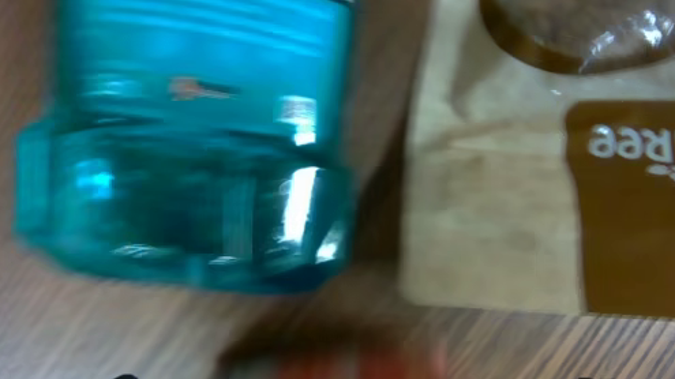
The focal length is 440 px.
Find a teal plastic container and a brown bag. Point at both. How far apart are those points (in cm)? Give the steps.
Teal plastic container: at (183, 142), depth ≈ 9.8 cm
Brown bag: at (606, 196), depth ≈ 11.7 cm
Gap across the image ≈ 10.6 cm
Depth gap = 11.7 - 9.8 = 1.9 cm
Total distance = √(gap across the image² + depth gap²) = √(10.6² + 1.9²) = 10.8 cm
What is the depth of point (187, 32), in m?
0.09
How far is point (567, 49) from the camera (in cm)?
12.5
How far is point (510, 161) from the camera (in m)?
0.13
